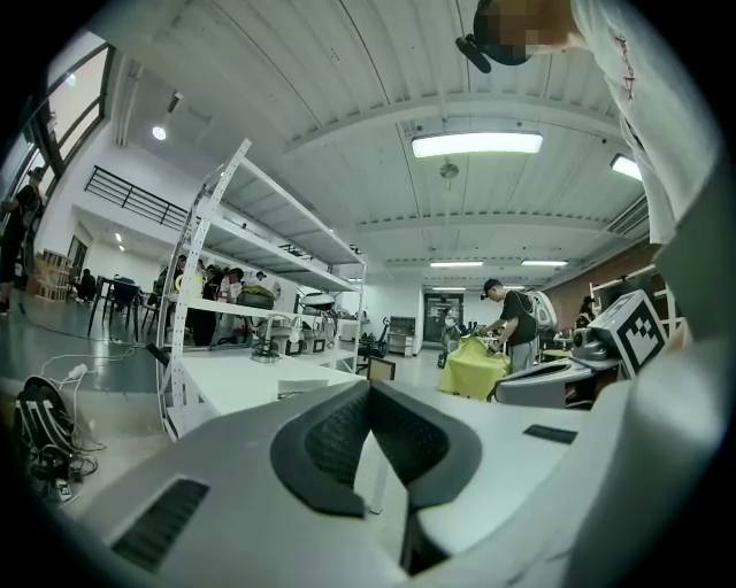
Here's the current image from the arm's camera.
Q: Tell me if the spot at (x=367, y=134) is beyond 9.4 ft from the camera. Write 1 for yes and 0 for no.
A: 0
Q: Looking at this photo, is the spot at (x=393, y=353) or the spot at (x=358, y=226) farther from where the picture was taken?
A: The spot at (x=393, y=353)
Q: Which one is deeper in the image, the spot at (x=428, y=213) or the spot at (x=303, y=279)?
A: The spot at (x=428, y=213)
Q: the spot at (x=495, y=306) further than 31 ft from cam
Write 1 for yes and 0 for no.
A: 0
Q: 2.8 ft: is the spot at (x=231, y=383) farther than that from the camera? Write 1 for yes and 0 for no.
A: 0
